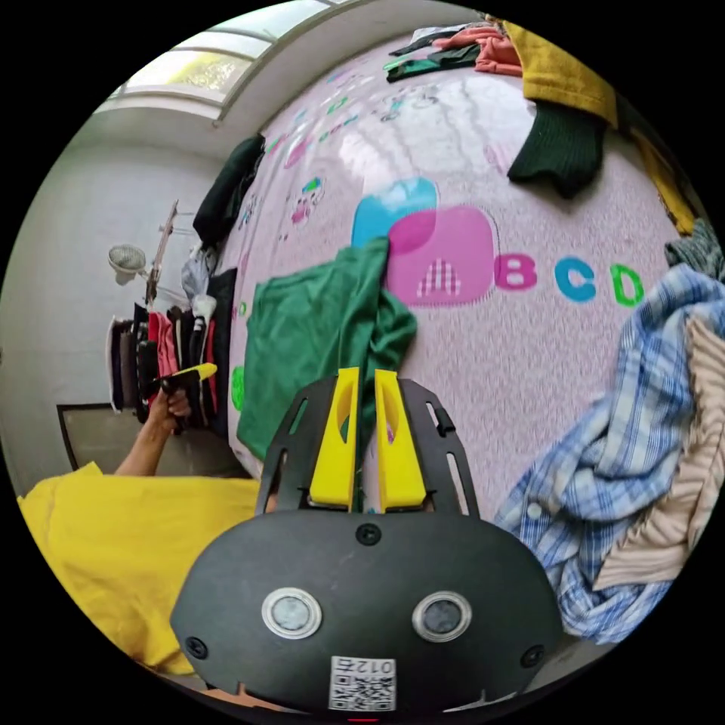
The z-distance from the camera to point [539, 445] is 15 centimeters.
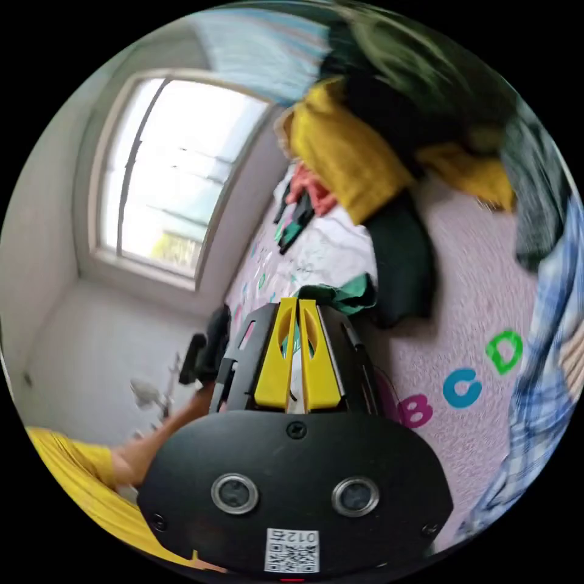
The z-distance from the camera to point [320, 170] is 29 centimeters.
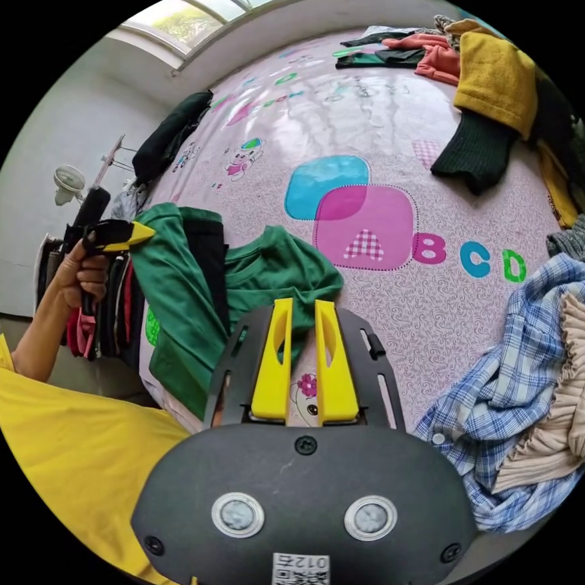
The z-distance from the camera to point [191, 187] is 50 centimeters.
